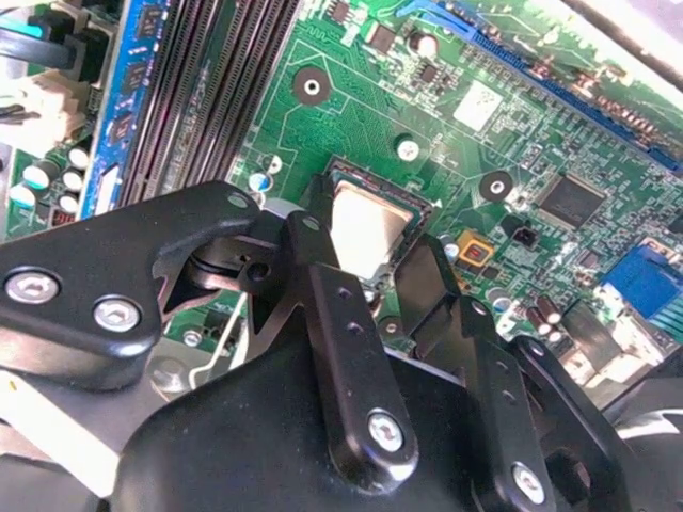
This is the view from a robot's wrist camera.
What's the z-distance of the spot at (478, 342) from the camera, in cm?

10.4cm.

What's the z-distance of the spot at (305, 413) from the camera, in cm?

6.8cm.

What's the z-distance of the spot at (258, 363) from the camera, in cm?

7.3cm.

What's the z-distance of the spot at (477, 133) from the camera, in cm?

14.4cm.

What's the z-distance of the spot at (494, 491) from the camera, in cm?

6.7cm.

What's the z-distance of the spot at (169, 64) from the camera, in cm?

12.5cm.

